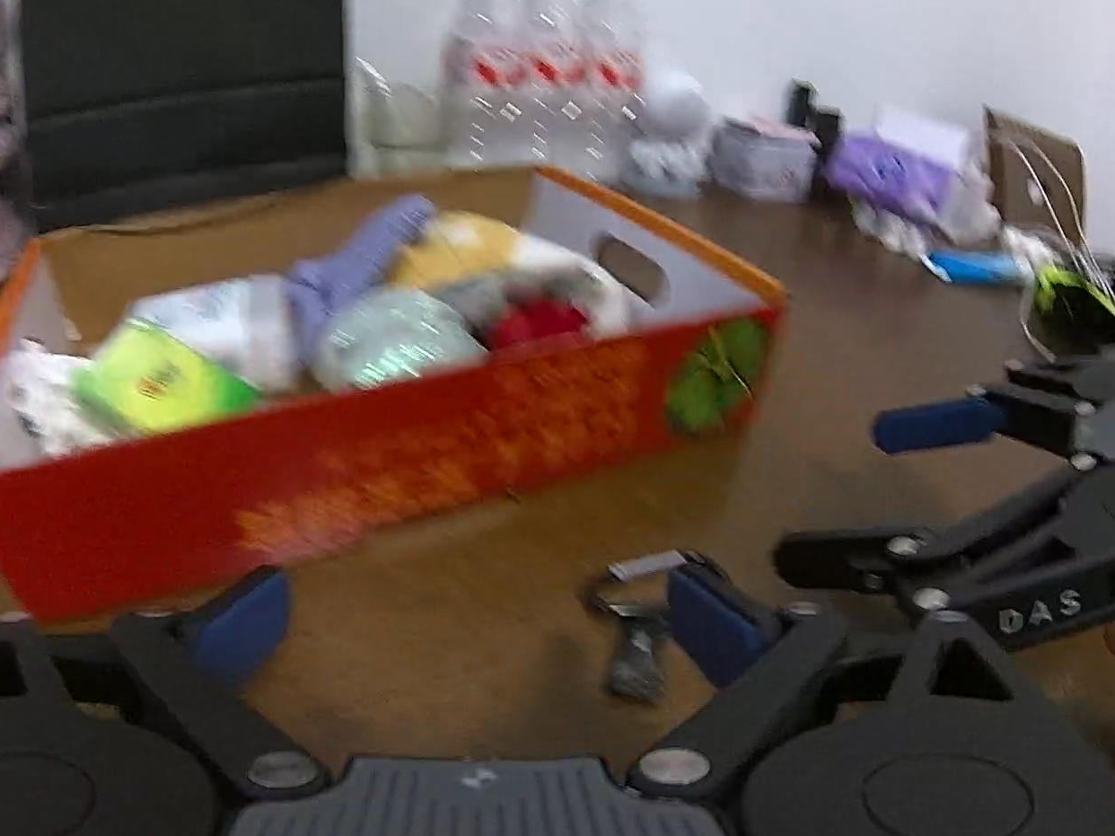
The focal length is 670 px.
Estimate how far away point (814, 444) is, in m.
0.307
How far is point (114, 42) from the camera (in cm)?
37.9
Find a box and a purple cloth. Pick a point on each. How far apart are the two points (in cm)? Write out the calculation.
Box: at (132, 522), depth ≈ 18.8 cm
Purple cloth: at (372, 262), depth ≈ 29.1 cm
Gap across the image ≈ 11.7 cm
Depth gap = 29.1 − 18.8 = 10.3 cm
Straight-line distance = √(gap across the image² + depth gap²) = √(11.7² + 10.3²) = 15.6 cm
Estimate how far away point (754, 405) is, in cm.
30.6
